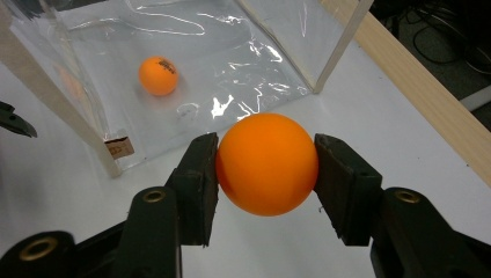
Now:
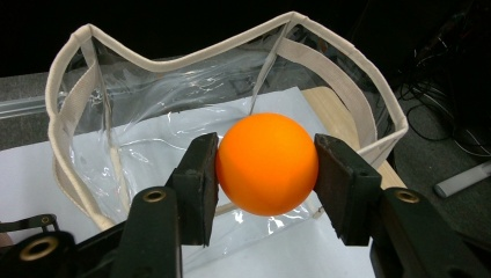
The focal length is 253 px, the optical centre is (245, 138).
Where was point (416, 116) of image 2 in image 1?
[423, 39]
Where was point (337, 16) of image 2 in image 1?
out of view
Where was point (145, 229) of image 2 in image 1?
on the gripper
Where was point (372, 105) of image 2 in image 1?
out of view
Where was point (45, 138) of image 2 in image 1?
hidden
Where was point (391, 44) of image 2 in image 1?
out of view
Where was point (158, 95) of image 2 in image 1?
out of view
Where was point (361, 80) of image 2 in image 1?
out of view
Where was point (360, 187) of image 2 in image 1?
on the gripper
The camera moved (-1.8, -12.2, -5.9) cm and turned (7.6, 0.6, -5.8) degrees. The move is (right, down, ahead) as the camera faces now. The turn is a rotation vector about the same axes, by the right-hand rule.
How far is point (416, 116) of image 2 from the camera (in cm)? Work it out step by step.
In image 1: (423, 39)
Lens distortion: small
Corrected for the turn = (423, 39) rotated by (-7.6, -0.6, 5.8) degrees = (420, 94)
Parallax in y = 94 - 116 = -22 px
Pixels from centre = 94 - 138 = -44 px
Depth = (focal length * move down - pixels from centre * move ahead) / parallax = (253 * (-12.2) - (-44) * (-5.9)) / (-22) = (-3086.6 - 259.6) / (-22) = -3346.2 / (-22) = 152.1 cm
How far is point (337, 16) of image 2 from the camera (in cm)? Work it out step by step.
In image 1: out of view, so can't triangulate
Depth ~ 137.4 cm
